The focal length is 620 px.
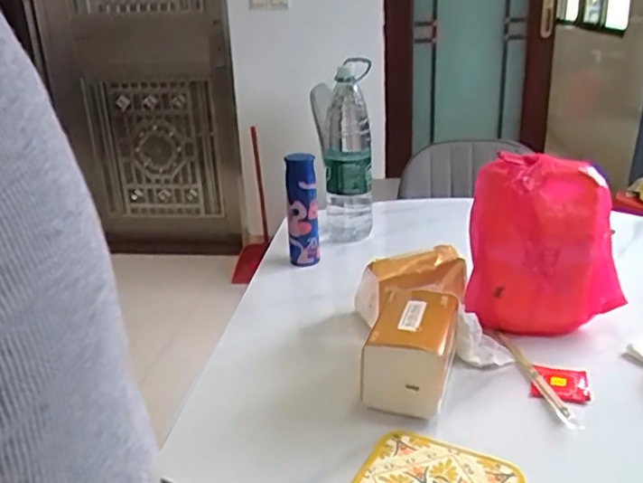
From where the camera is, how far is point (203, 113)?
112.38 inches

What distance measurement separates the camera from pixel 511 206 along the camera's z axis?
801 mm

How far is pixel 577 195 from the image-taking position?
0.763 meters

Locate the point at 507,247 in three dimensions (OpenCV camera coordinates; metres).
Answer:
(0.251, 0.008, 0.835)

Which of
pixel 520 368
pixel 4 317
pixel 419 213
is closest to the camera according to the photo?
pixel 4 317

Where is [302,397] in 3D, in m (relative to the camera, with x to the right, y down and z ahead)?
(-0.023, 0.187, 0.744)

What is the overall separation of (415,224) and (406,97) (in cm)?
108.7

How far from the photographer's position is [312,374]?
0.807m

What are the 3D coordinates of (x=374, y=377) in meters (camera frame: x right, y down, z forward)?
(0.060, 0.154, 0.699)

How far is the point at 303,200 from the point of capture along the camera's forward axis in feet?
3.445

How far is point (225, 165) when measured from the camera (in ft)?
9.619

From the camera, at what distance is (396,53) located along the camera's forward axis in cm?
230.0

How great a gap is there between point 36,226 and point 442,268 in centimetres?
76.0

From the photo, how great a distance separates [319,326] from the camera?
921 mm

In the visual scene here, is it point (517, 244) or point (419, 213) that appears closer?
point (517, 244)

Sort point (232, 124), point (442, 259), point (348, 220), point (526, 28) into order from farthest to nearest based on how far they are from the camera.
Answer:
point (232, 124)
point (526, 28)
point (348, 220)
point (442, 259)

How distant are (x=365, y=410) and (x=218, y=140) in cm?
231.7

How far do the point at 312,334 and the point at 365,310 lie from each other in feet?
0.284

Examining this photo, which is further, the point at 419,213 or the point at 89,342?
the point at 419,213

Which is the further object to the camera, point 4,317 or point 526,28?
point 526,28

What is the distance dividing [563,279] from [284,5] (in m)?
1.891

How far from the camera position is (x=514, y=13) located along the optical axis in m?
2.001

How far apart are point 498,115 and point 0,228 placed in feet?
7.445
